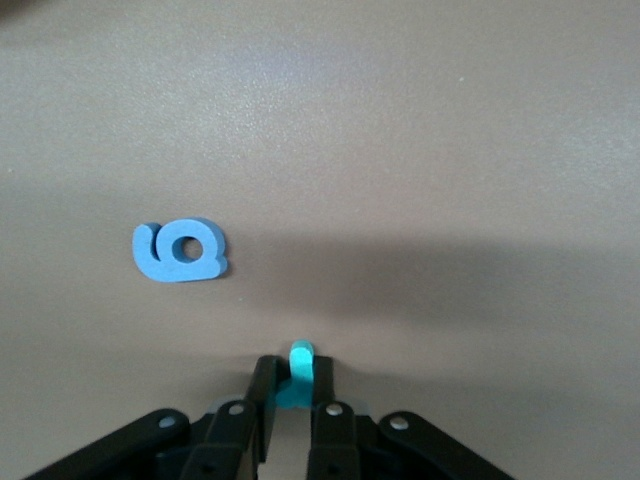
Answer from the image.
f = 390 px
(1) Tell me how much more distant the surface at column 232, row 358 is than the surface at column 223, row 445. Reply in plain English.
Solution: The depth gap between the surface at column 223, row 445 and the farther surface at column 232, row 358 is 6.0 cm.
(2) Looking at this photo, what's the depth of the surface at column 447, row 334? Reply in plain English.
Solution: The surface at column 447, row 334 has a depth from the camera of 15.5 cm.
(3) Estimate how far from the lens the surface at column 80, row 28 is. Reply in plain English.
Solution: From where the picture was taken, the surface at column 80, row 28 is about 14.3 cm away.
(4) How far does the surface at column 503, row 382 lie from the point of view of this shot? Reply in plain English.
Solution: The distance between the lens and the surface at column 503, row 382 is 15.7 cm.
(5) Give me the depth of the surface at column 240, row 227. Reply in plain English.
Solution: From the viewpoint of this photo, the surface at column 240, row 227 is 15.1 cm away.
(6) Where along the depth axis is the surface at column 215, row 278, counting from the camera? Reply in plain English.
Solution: From where the picture was taken, the surface at column 215, row 278 is about 15.4 cm away.
